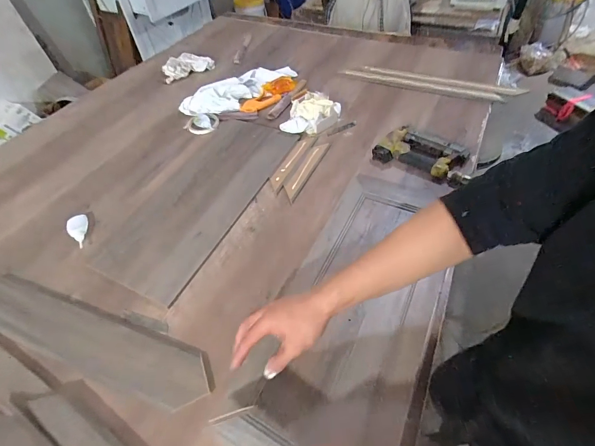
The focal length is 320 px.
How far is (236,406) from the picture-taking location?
479 mm

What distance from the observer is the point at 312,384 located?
0.499 metres

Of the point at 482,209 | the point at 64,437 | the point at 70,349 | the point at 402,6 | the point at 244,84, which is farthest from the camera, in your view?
the point at 402,6

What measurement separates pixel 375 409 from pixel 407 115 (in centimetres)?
77.2

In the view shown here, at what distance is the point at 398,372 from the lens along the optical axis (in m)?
0.494

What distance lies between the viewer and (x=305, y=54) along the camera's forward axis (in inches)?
47.73

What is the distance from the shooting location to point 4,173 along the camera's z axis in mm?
810

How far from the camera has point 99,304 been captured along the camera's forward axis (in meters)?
0.596

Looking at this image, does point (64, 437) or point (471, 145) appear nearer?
point (64, 437)

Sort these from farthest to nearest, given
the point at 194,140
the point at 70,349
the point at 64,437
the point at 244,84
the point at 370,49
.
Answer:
the point at 370,49
the point at 244,84
the point at 194,140
the point at 70,349
the point at 64,437

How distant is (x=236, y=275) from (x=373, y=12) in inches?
58.68

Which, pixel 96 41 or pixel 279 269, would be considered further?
pixel 96 41

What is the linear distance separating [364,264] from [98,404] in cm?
43.4

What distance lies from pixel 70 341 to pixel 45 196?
443 millimetres

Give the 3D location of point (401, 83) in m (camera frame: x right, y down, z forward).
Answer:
(0.325, -0.437, 0.984)

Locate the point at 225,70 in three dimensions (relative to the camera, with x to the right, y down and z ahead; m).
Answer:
(-0.267, -0.569, 1.176)

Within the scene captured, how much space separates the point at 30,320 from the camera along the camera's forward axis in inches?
22.55

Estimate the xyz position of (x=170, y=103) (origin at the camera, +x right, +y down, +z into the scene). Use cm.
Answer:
(-41.8, -39.7, 105.5)

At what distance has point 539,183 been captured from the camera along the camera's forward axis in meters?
0.328

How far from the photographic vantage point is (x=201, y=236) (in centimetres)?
68.4

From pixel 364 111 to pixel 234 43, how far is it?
795 mm

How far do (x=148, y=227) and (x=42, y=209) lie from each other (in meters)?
0.331

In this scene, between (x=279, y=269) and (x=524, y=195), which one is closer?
(x=524, y=195)
